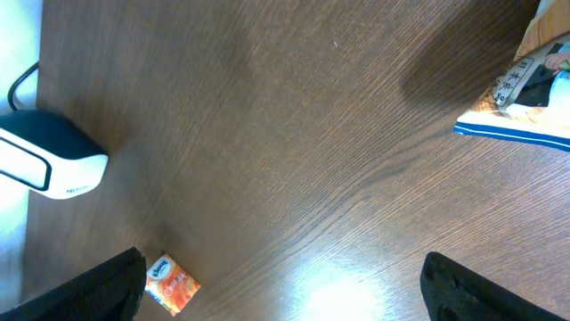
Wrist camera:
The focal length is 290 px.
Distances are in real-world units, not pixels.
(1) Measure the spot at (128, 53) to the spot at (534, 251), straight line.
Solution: The distance is about 438mm.
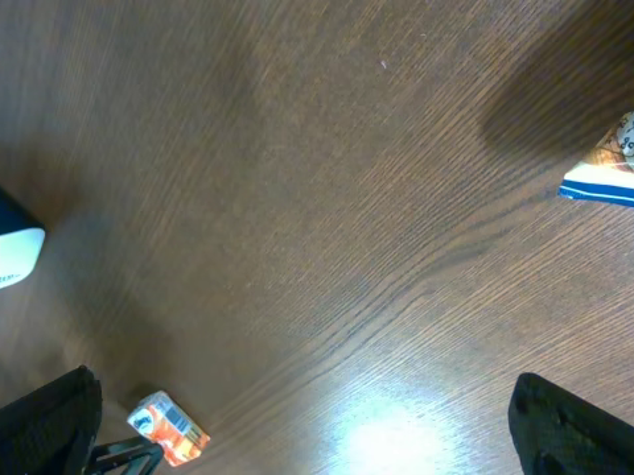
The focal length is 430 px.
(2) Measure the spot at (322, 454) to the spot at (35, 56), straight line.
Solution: The distance is about 410mm.
